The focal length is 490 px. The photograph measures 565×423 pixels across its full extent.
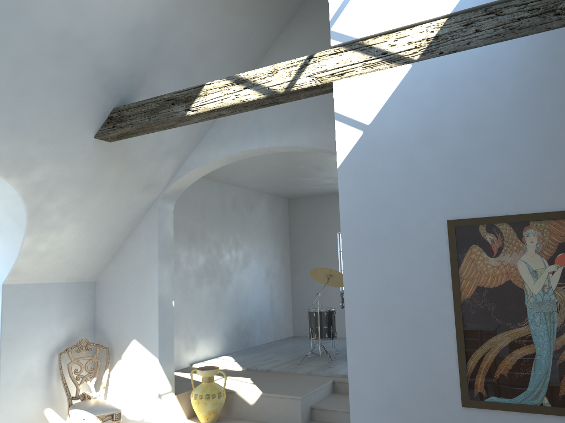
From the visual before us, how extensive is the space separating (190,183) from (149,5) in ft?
7.51

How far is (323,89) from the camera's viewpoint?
3.47 meters

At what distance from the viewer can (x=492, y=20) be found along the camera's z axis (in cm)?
286

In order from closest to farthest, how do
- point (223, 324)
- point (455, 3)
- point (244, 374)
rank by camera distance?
point (455, 3) < point (244, 374) < point (223, 324)

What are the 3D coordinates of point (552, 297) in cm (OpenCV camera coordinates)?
(142, 45, 257)

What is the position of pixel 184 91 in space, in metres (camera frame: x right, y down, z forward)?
(-0.80, -0.98, 3.97)

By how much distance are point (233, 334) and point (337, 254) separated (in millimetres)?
2830

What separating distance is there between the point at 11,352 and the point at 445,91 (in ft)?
15.8

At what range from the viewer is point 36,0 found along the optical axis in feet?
10.8

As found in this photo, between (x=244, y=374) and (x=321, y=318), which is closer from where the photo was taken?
(x=244, y=374)

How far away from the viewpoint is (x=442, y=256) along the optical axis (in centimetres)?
286

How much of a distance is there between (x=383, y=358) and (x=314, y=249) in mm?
7348

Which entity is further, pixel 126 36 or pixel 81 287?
pixel 81 287

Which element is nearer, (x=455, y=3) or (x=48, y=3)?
(x=455, y=3)

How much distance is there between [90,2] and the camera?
3.54 meters

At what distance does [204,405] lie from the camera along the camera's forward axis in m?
5.45

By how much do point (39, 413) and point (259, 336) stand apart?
4.53m

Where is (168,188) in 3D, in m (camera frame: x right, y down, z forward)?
(-1.31, -0.26, 5.61)

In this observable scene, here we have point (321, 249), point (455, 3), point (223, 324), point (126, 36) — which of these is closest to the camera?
point (455, 3)

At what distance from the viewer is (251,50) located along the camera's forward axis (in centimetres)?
496

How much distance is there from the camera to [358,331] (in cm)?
306

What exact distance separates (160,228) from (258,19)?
254 centimetres

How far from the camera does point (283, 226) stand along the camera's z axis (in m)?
10.5
